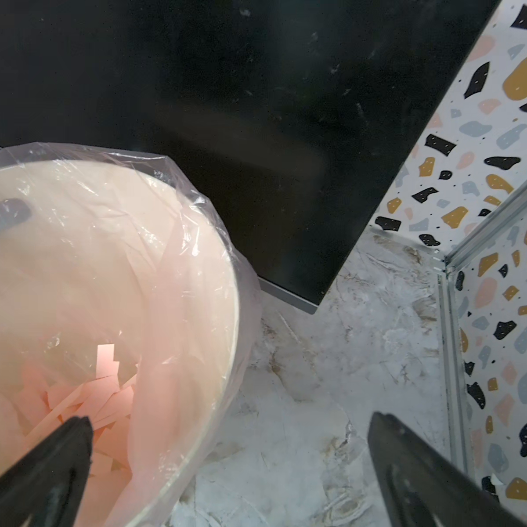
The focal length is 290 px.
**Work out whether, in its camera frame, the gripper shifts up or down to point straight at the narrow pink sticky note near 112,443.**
down

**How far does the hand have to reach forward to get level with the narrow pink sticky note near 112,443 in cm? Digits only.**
14.5

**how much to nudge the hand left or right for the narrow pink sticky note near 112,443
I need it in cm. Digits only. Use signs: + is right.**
-13.7

